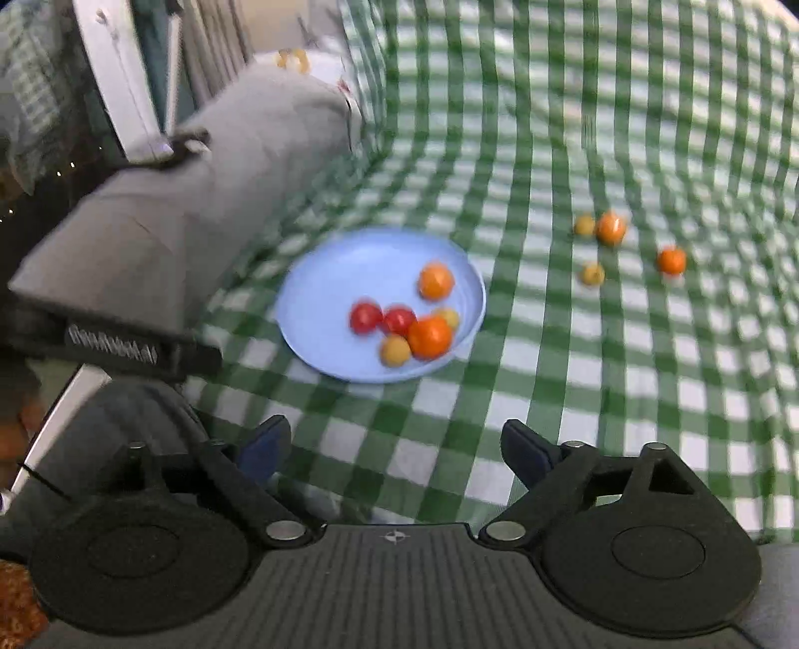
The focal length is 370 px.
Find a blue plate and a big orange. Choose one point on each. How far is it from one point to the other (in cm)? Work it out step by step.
Blue plate: at (320, 280), depth ≈ 38.7 cm
Big orange: at (429, 337), depth ≈ 30.6 cm
Gap in the image plane ≈ 12.3 cm
Depth gap = 38.7 − 30.6 = 8.1 cm
Distance = √(gap in the image plane² + depth gap²) = √(12.3² + 8.1²) = 14.7 cm
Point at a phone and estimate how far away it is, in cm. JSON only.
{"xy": [170, 147], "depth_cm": 33.1}
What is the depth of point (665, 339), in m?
0.31
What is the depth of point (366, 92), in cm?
52.4
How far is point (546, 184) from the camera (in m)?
0.49
